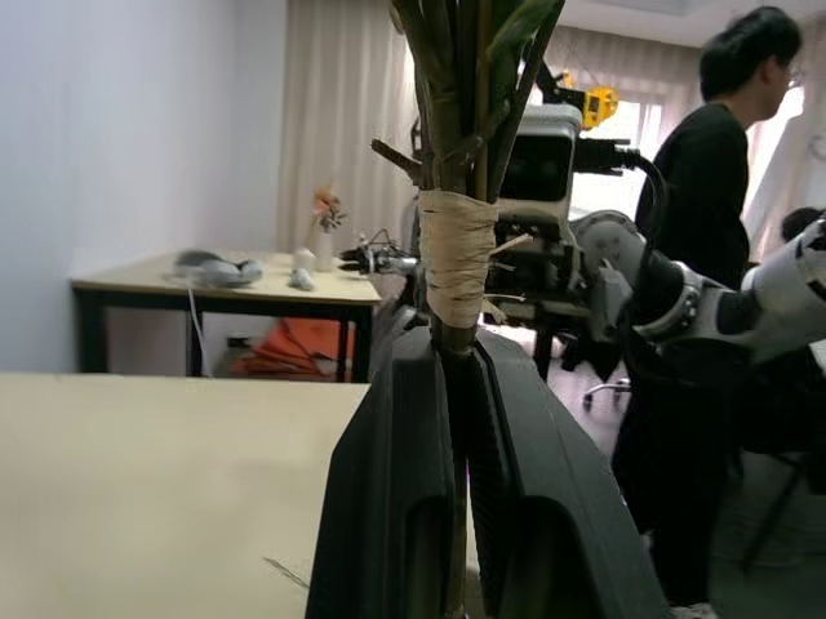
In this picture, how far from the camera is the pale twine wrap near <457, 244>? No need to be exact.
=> 8 centimeters
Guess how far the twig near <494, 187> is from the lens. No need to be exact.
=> 8 centimeters
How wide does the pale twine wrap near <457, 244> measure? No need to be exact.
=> 1 centimeter
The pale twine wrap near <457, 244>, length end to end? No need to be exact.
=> 2 centimeters
